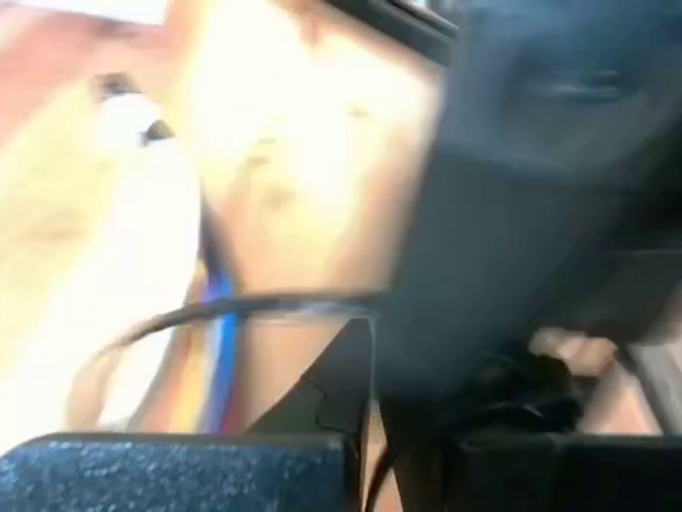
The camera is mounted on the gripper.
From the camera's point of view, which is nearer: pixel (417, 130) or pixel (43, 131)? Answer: Pixel (43, 131).
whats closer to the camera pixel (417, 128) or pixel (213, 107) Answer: Pixel (213, 107).
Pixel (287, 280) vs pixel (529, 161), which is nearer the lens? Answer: Pixel (529, 161).
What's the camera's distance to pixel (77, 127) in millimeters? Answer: 180 mm.
